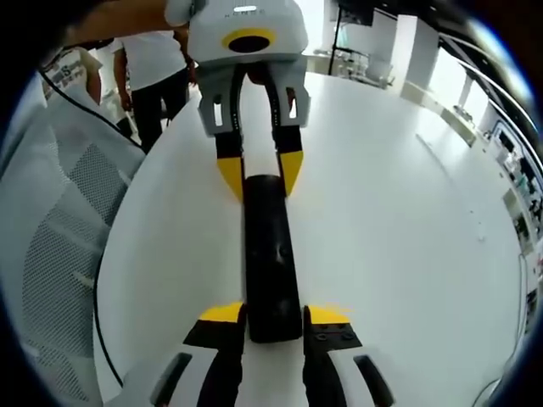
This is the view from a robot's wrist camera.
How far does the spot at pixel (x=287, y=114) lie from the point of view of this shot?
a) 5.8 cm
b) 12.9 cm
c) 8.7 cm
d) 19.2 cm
b) 12.9 cm

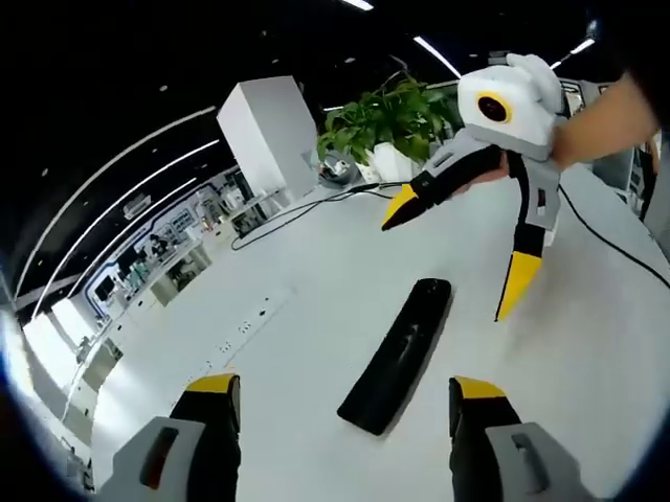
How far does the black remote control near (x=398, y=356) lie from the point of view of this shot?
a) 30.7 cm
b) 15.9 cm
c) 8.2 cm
b) 15.9 cm

